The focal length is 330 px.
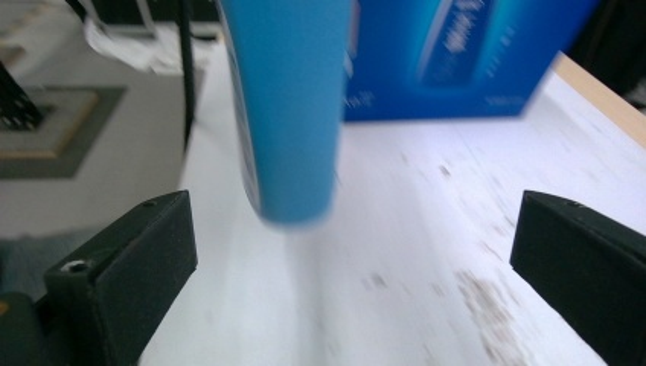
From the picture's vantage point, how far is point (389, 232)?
0.916 feet

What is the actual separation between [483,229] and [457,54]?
17.4cm

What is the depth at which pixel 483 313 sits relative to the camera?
0.235 metres

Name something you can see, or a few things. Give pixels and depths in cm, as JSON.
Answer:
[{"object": "blue box", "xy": [448, 58], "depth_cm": 33.2}]

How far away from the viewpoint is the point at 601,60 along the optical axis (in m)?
1.272

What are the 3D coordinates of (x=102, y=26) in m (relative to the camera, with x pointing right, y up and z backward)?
(-1.185, 0.841, -1.773)

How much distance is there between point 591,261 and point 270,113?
0.101 meters

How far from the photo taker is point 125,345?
0.063 meters

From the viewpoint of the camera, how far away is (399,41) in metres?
0.314

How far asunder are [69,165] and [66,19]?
1381 mm

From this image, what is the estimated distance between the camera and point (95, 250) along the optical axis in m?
0.063

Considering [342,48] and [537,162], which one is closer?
[342,48]

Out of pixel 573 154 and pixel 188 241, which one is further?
pixel 573 154

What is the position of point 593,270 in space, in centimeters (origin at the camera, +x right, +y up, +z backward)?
(5.8, -1.9, -7.0)

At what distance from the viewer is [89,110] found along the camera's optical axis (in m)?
1.388

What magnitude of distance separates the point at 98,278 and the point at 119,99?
168.1 centimetres

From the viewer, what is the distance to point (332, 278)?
9.81 inches

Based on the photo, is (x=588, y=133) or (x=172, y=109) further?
(x=172, y=109)
